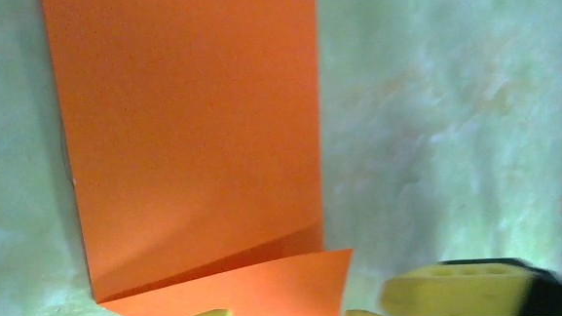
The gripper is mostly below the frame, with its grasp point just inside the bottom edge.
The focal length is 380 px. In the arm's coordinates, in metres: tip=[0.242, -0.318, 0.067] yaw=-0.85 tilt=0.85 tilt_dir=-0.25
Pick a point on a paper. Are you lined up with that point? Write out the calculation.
Paper: at (187, 69)
Going straight down, the gripper lands at: (180, 259)
Error right in the picture ≈ 0.003 m
Error up in the picture ≈ 0.067 m
Picture right, in the arm's axes = (cos(yaw), sin(yaw)) = (cos(-0.85), sin(-0.85)) = (0.660, -0.751)
Picture up, in the arm's axes = (-sin(yaw), cos(yaw)) = (0.751, 0.660)
Move = error right × picture right + error up × picture up = 0.003 × (0.660, -0.751) + 0.067 × (0.751, 0.660) = (0.052, 0.042) m
New position = tip + move = (0.242, -0.318) + (0.052, 0.042) = (0.294, -0.276) m
Length of the move = √(0.052² + 0.042²) = 0.067 m
Lined up (within 0.02 m)? 0.067 ≥ 0.02, so no
